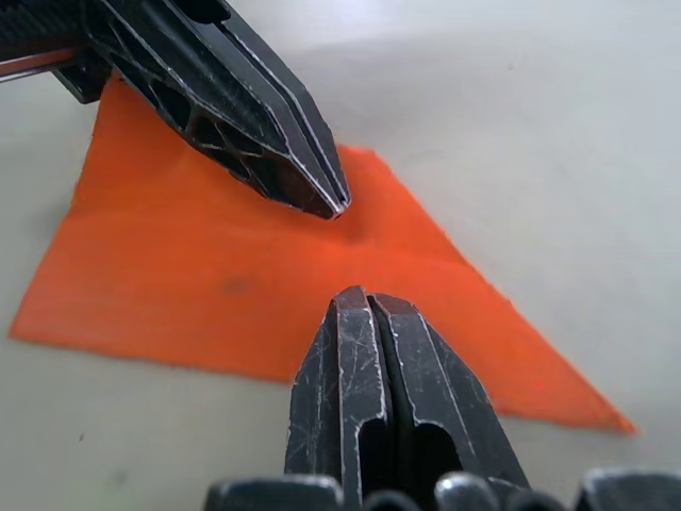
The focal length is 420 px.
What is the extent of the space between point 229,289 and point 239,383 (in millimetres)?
24

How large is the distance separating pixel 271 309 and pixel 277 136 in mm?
42

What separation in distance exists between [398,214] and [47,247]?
0.099 meters

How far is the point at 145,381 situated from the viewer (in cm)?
9.7

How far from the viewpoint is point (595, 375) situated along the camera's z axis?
9.7 centimetres

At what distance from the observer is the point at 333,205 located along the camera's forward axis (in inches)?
4.13

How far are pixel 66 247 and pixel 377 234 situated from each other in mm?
85

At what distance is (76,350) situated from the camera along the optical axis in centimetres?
10.0

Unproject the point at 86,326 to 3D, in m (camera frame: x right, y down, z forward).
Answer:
(-0.063, 0.018, 0.102)

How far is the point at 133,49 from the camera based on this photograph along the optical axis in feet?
0.319

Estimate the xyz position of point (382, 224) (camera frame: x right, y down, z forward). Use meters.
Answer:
(0.012, -0.008, 0.118)

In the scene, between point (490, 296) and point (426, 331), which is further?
point (490, 296)

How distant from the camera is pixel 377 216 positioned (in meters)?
0.119

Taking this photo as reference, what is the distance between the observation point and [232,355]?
9.8cm

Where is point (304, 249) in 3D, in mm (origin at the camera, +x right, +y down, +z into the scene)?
(-10, -1, 115)

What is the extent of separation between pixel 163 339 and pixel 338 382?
2.19 inches

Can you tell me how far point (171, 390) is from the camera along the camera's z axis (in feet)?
0.313

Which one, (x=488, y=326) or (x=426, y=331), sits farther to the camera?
(x=488, y=326)

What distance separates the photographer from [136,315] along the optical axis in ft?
0.335

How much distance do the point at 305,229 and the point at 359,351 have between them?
0.056m
